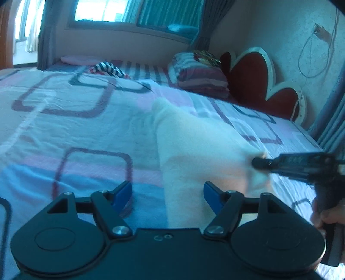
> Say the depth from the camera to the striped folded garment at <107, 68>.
~829 millimeters
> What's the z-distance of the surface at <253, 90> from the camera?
~1248 millimeters
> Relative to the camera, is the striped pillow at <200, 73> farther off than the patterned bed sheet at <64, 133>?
Yes
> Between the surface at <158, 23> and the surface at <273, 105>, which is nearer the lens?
The surface at <273, 105>
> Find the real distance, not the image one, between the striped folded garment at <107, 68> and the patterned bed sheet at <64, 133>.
~764 millimeters
